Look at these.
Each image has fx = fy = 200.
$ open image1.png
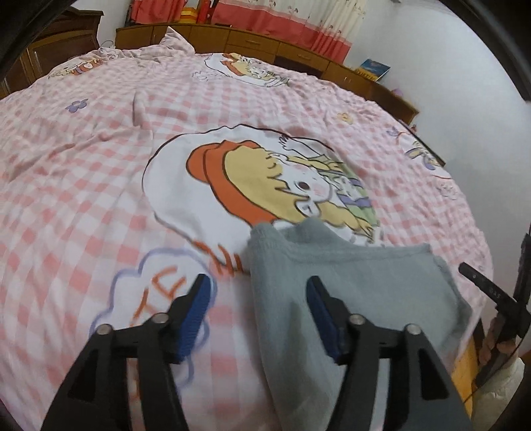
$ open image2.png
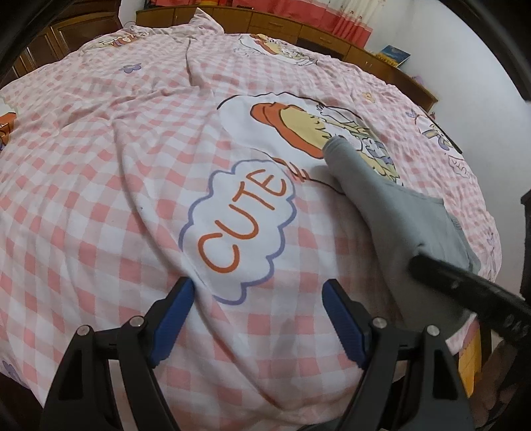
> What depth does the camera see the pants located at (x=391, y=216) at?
~13.3 centimeters
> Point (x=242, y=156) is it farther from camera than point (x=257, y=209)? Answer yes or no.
yes
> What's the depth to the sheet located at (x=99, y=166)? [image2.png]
~14.8 centimeters
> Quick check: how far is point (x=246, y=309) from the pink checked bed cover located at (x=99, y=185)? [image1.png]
~20.3 centimeters
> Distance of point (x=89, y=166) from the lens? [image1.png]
~18.8 centimeters
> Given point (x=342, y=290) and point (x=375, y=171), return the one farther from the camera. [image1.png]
point (x=375, y=171)
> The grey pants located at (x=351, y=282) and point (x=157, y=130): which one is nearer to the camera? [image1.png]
the grey pants located at (x=351, y=282)
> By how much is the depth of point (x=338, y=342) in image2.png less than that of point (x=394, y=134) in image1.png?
44.1 centimeters
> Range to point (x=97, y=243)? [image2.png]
~11.5 centimeters
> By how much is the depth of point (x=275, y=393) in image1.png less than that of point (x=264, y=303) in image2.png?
4.1 centimeters
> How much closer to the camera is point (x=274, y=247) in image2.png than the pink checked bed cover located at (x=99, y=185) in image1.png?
2.5 centimeters
